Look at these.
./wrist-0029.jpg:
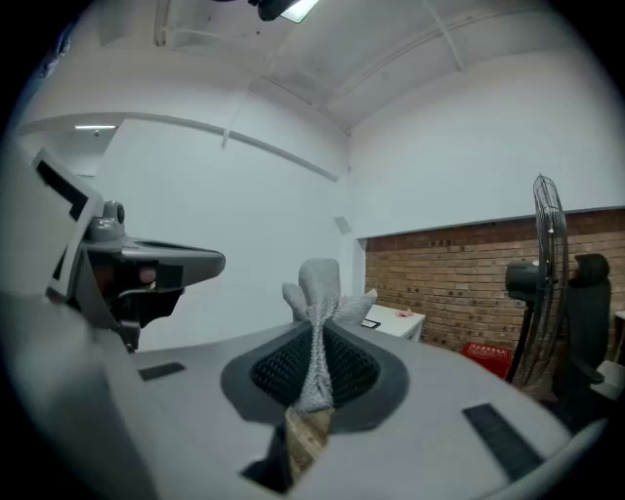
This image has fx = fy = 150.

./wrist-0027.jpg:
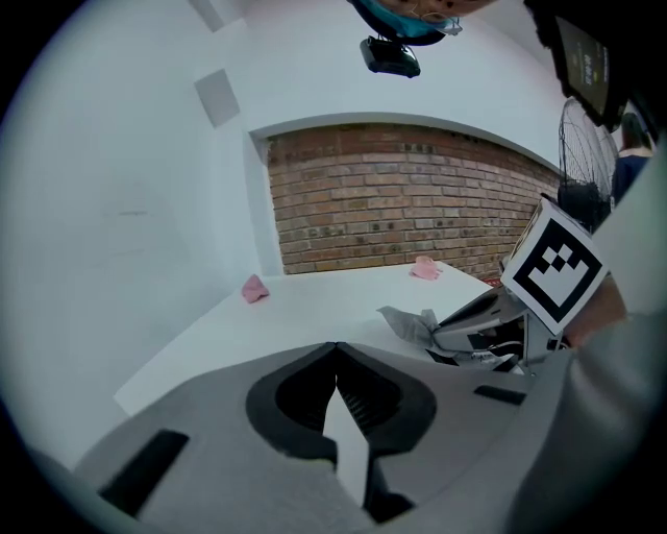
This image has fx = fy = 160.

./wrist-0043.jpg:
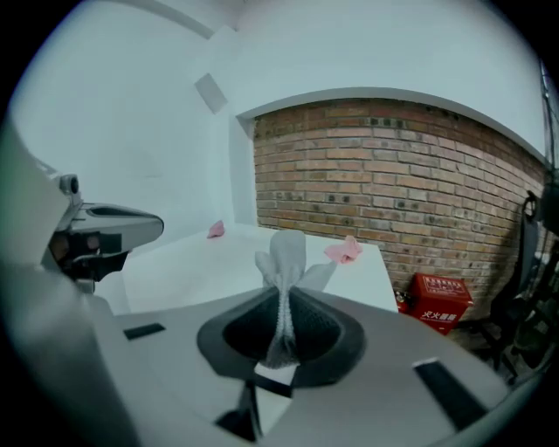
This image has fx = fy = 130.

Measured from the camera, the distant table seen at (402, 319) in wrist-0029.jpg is 84.3 centimetres away.
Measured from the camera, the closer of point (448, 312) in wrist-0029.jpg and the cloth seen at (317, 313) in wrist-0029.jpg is the cloth seen at (317, 313) in wrist-0029.jpg.
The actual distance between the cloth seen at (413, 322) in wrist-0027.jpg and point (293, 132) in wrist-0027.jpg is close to 94.1 centimetres.
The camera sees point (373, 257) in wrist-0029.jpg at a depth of 157.0 centimetres.
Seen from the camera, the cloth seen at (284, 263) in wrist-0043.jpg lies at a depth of 12.5 centimetres.
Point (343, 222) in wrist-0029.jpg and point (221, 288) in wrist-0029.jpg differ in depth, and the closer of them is point (221, 288) in wrist-0029.jpg.
